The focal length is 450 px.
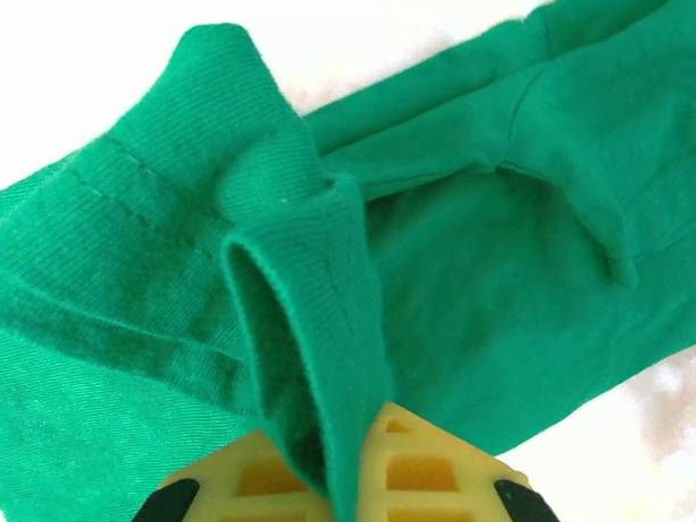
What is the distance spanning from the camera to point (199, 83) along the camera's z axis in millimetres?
63

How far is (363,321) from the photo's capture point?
0.251 feet

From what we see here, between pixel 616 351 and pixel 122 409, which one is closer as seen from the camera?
pixel 122 409

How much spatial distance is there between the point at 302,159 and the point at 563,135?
109 millimetres

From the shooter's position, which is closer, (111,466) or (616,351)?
(111,466)

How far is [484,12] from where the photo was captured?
15.7 cm

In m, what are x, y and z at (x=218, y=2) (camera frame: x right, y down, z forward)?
(-0.041, -0.081, 0.139)

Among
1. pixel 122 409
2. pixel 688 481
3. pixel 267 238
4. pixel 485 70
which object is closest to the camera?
pixel 267 238

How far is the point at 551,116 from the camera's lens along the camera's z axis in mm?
143

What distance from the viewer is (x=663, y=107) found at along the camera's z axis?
0.524 feet

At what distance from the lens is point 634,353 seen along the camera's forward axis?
0.188 meters

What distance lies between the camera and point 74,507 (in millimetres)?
145

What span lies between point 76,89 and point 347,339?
0.126 metres

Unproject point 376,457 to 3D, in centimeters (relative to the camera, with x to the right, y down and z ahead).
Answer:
(0.5, 3.1, 7.0)

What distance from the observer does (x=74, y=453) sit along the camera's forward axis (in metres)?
0.139

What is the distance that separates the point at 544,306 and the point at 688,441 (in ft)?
0.418

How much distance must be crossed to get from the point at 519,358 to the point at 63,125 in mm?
176

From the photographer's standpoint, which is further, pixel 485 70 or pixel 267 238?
pixel 485 70

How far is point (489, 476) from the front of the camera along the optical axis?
0.209 feet

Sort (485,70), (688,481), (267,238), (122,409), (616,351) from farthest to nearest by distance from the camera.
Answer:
(688,481) → (616,351) → (485,70) → (122,409) → (267,238)

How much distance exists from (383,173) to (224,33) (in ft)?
0.271

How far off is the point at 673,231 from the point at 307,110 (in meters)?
0.149

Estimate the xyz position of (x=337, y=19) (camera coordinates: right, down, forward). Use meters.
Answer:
(-0.004, -0.080, 0.147)
